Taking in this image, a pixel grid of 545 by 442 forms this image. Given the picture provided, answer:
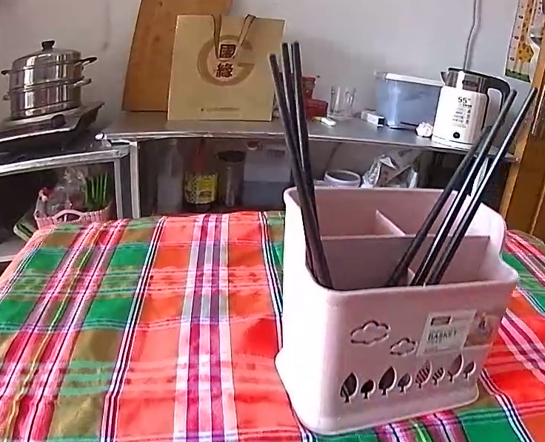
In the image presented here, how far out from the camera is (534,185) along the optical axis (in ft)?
4.374

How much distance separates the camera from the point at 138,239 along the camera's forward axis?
55.0 cm

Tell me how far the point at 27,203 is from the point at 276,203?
0.827 metres

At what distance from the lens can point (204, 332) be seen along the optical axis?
37.4 cm

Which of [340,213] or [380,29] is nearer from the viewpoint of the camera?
[340,213]

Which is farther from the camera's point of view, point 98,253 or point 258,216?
point 258,216

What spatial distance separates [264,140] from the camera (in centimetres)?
150.2

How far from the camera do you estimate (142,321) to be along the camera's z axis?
392 mm

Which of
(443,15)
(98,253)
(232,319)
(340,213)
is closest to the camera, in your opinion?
(340,213)

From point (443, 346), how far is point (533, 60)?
5.527 feet

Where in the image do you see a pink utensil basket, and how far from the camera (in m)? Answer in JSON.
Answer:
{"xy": [386, 344], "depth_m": 0.263}

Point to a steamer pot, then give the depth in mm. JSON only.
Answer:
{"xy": [44, 81], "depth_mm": 1158}

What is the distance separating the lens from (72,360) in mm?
335

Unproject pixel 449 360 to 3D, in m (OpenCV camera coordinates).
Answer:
(0.121, 0.094, 0.284)

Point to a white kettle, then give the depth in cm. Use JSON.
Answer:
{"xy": [468, 111], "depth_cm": 120.1}

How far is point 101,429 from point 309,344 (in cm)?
15.3

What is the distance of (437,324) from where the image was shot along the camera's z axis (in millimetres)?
265

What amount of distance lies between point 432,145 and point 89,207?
947 mm

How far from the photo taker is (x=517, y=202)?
134.5 cm

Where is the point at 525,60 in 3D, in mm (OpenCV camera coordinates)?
(961, -730, 1594)

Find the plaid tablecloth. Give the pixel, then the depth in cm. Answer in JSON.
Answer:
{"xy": [90, 418], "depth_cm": 27.5}

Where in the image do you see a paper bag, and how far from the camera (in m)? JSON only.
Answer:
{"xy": [226, 68], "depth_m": 1.275}

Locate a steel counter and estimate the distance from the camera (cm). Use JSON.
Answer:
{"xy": [209, 127], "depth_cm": 122.1}
